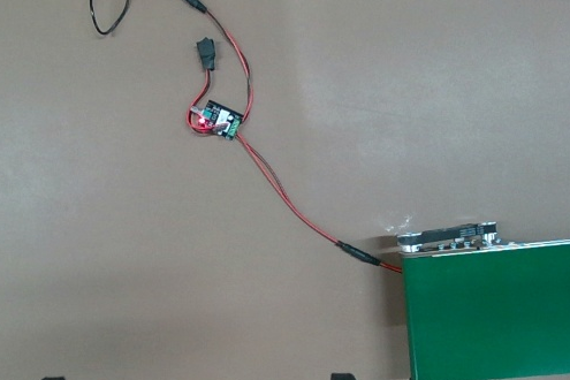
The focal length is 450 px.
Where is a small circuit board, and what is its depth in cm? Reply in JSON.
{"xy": [221, 119], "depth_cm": 56.2}
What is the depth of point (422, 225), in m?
0.566
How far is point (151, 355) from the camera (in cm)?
59.8
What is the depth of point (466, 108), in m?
0.553
